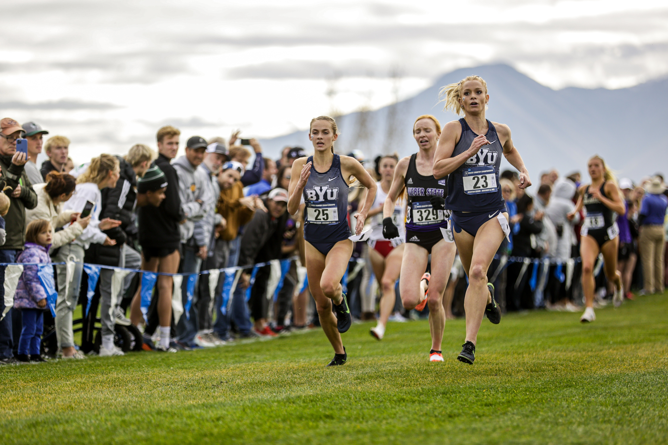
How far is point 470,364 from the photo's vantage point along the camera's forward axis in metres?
13.5

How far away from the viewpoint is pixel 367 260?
2875 cm

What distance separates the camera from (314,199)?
14.6 m

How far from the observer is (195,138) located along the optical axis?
2028 cm

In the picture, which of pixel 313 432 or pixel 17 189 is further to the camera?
pixel 17 189

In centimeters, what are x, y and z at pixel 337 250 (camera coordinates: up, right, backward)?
(-28, 3, -1430)

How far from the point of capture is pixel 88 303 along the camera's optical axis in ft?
57.3

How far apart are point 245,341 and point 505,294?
46.3 feet

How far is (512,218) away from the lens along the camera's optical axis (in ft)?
105

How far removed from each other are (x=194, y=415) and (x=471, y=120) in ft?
18.3

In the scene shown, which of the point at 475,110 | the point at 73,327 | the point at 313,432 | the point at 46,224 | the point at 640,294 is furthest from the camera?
the point at 640,294

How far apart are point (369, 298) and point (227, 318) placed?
720 cm

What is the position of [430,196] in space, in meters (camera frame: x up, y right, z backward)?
(0.29, 1.07, -16.06)

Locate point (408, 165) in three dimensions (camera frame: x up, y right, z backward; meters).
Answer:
(0.64, 0.85, -16.37)

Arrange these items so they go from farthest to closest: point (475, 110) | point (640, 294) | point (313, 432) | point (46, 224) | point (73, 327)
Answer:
1. point (640, 294)
2. point (73, 327)
3. point (46, 224)
4. point (475, 110)
5. point (313, 432)

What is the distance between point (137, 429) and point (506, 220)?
18.7 feet

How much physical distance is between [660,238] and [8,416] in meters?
33.8

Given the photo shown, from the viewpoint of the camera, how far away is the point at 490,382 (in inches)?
462

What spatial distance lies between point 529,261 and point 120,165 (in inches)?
667

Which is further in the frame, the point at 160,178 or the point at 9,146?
the point at 160,178

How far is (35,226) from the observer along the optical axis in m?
16.2

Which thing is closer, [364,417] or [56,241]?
[364,417]

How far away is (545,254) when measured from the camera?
35.2m
